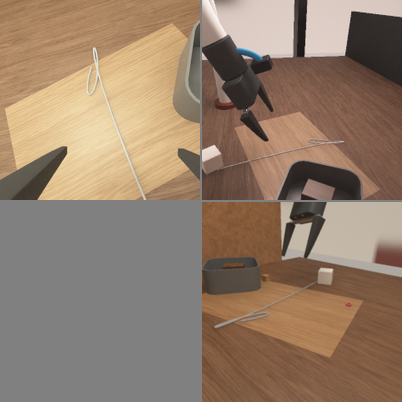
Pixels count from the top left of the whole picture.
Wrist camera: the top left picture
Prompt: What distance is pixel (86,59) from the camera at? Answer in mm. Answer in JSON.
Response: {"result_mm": 326}

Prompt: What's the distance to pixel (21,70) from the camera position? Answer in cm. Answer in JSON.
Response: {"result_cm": 35.3}

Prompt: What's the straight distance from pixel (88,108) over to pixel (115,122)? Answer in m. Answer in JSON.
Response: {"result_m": 0.059}

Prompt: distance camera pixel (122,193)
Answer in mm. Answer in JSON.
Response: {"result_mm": 219}

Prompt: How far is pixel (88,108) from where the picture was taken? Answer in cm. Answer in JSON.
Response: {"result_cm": 28.2}

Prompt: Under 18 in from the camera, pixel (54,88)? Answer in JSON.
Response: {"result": true}

